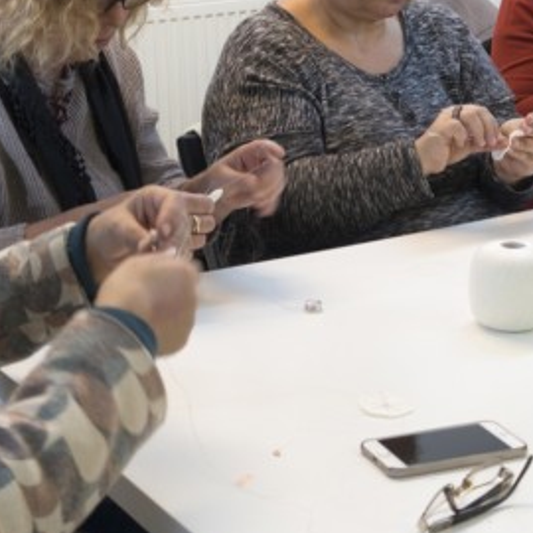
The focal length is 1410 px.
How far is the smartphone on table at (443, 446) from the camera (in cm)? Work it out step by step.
Edges: (369, 461), (518, 437)
Physical span ≈ 14.0 cm
Span in the image = √((518 − 369)² + (461 − 437)²) = 151 px
Depth = focal length × physical span / span in the image = 1410 × 14.0 / 151 = 130.7 cm
